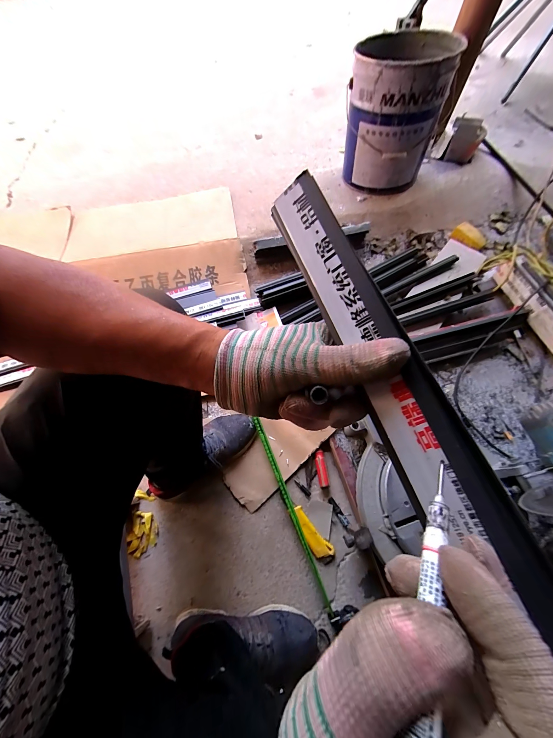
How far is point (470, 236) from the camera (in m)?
0.89
